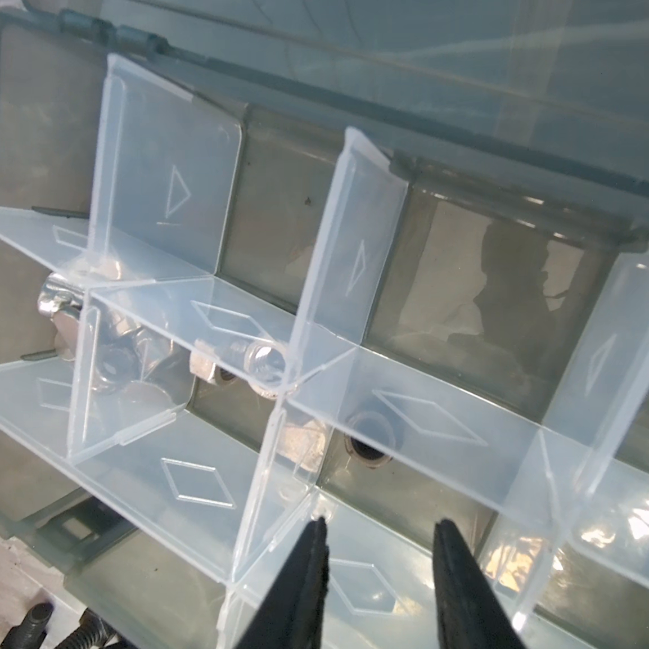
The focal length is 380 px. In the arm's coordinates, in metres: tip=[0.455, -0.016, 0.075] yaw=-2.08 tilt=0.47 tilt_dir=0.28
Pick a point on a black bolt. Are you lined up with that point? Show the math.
Black bolt: pixel (94, 631)
Where the gripper would land: (427, 440)
Gap right in the image ≈ -0.196 m
Gap up in the image ≈ -0.137 m
Image right, in the arm's axes = (cos(yaw), sin(yaw)) = (cos(-2.08), sin(-2.08)) = (-0.487, -0.873)
Image up, in the arm's axes = (-sin(yaw), cos(yaw)) = (0.873, -0.487)
Move = gap right * image right + gap up * image up = -0.196 * (-0.487, -0.873) + (-0.137) * (0.873, -0.487) = (-0.024, 0.238) m
Goal = tip + move = (0.455, -0.016) + (-0.024, 0.238) = (0.431, 0.222) m
Length of the move = sqrt((-0.024)^2 + 0.238^2) = 0.239 m
Lined up (within 0.02 m)? 0.239 >= 0.02, so no
